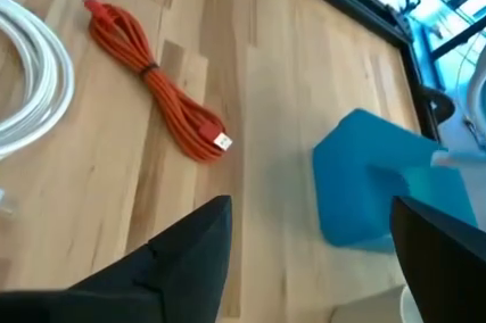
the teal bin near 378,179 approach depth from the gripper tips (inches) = 11.9
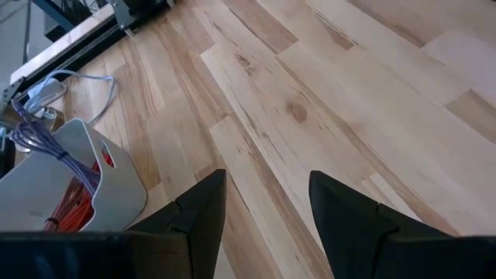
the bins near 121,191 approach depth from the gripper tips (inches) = 6.2
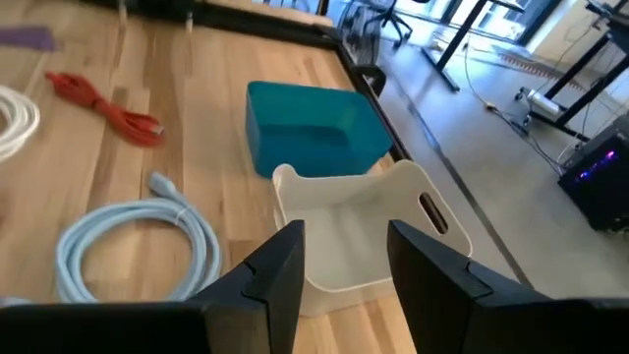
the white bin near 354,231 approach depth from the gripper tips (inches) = 9.7
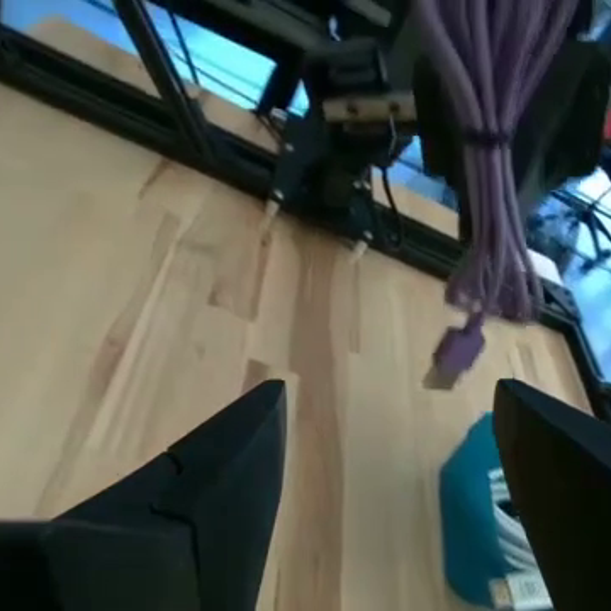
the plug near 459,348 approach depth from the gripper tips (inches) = 3.6
